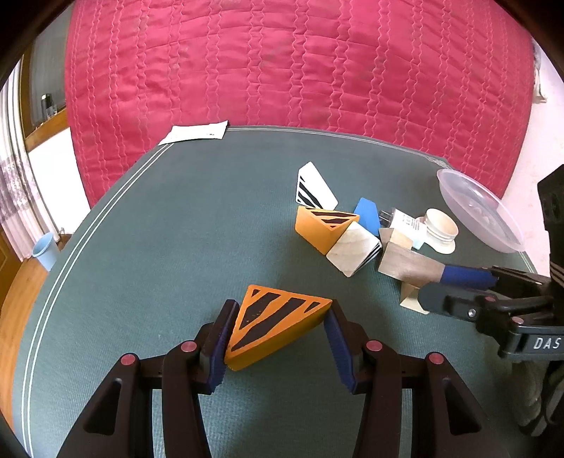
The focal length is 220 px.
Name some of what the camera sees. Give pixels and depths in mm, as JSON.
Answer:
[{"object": "orange striped wedge", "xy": [275, 324], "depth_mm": 94}, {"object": "green desk", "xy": [148, 226], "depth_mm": 204}, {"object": "pale wooden block", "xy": [353, 252], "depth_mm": 177}]

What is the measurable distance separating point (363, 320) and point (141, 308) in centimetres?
17.1

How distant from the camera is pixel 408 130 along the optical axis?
0.47m

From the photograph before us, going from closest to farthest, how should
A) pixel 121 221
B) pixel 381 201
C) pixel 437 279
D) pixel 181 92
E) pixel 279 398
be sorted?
pixel 279 398
pixel 437 279
pixel 121 221
pixel 381 201
pixel 181 92

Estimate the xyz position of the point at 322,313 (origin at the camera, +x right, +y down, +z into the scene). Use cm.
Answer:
(2.0, 3.3, 10.4)

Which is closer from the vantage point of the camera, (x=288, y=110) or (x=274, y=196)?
(x=274, y=196)

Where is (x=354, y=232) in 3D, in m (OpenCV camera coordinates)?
(0.061, -0.013, 0.179)

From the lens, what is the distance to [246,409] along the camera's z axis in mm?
102

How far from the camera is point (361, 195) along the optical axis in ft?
0.89

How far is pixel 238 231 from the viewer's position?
0.21 m

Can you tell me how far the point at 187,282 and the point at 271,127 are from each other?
430 millimetres

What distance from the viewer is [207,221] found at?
21.4cm

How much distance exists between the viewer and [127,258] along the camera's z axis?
172 millimetres

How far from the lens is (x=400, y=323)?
0.15 m

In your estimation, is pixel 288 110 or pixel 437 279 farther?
pixel 288 110

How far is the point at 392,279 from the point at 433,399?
0.14 meters

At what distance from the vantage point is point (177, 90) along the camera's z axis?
38.2 centimetres

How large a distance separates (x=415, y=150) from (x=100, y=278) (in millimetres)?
707
